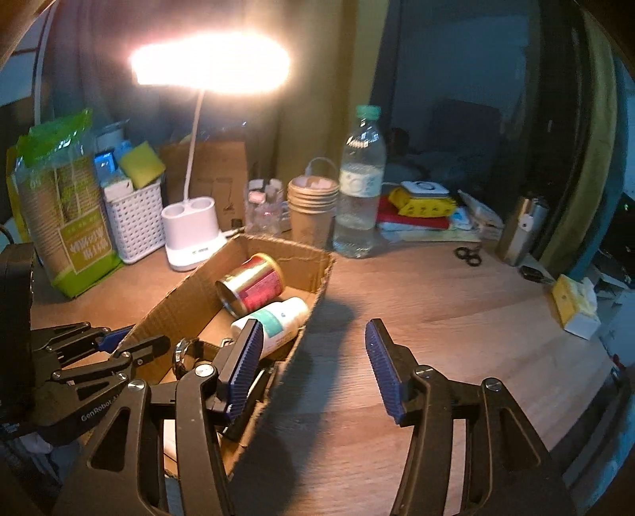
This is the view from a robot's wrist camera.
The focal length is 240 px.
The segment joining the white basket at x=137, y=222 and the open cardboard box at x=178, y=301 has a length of one hundred ninety-nine millimetres.
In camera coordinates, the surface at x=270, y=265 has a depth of two hundred sixty-eight millimetres.
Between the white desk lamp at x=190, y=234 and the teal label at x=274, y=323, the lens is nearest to the teal label.
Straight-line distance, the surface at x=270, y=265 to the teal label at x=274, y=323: seventy-four millimetres.
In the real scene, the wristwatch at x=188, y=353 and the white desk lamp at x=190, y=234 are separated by two hundred nineteen millimetres, point to point.
